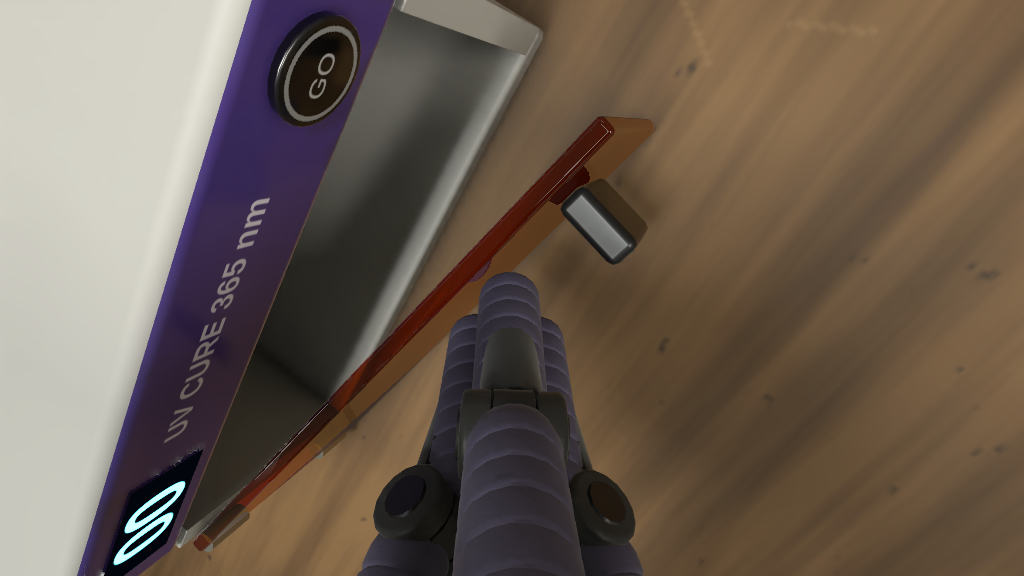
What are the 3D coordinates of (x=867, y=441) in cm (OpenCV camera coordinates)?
(10.3, 4.4, 16.6)

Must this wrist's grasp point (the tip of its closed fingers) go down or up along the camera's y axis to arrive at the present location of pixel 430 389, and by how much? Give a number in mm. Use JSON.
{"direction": "down", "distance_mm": 24}

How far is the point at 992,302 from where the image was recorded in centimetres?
14.7

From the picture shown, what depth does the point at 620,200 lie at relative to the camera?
135 mm

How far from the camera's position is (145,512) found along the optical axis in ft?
0.412

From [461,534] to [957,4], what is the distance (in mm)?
161

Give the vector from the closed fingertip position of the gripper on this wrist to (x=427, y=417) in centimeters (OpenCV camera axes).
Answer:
(-3.1, 3.5, 8.5)

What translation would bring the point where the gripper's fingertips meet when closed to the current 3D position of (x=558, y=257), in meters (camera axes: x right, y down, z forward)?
(0.016, -0.023, 0.052)

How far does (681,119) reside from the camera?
16.0 centimetres

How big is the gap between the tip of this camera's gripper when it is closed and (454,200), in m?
0.069

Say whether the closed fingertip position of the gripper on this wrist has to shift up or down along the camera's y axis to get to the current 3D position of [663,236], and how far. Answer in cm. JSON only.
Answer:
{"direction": "up", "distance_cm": 2.9}

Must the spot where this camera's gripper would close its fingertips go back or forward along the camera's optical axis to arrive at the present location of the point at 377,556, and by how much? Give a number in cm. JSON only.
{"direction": "back", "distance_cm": 3.9}

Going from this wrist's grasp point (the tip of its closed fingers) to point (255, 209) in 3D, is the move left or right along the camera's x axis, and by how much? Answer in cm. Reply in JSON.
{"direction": "left", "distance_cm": 4.2}

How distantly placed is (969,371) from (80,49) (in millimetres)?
203

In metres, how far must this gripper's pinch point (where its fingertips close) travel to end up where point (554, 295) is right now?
0.059

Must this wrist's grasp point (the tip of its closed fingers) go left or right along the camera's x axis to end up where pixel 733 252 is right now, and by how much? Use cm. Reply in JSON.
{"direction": "right", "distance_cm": 6.5}

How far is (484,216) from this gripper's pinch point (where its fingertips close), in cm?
6.8

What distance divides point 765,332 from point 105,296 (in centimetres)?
15.9

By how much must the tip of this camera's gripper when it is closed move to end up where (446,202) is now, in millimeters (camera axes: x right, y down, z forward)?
(-20, -41, 51)

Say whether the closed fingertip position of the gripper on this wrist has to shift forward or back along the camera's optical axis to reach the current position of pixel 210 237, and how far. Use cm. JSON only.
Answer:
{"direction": "back", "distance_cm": 4.1}
